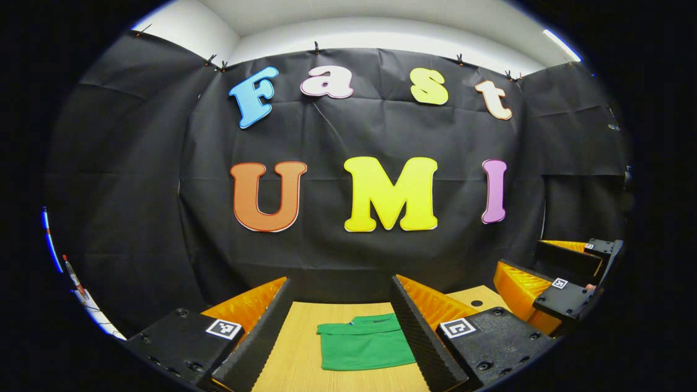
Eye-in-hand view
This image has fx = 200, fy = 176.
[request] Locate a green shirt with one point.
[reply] (x=365, y=345)
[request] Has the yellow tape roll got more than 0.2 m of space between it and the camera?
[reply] No yellow tape roll in view, so I can't say.
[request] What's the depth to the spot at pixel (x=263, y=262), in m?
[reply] The spot at pixel (x=263, y=262) has a depth from the camera of 0.652 m.
